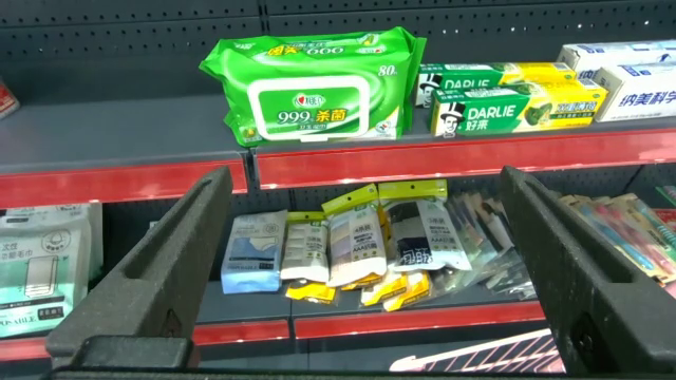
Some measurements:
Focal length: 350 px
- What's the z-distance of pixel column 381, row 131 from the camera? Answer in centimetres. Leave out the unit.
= 37.4
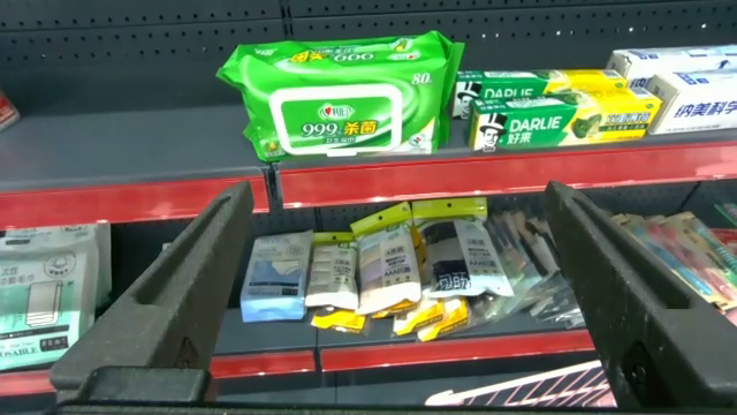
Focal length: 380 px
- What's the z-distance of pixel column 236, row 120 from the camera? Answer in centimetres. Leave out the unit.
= 45.6
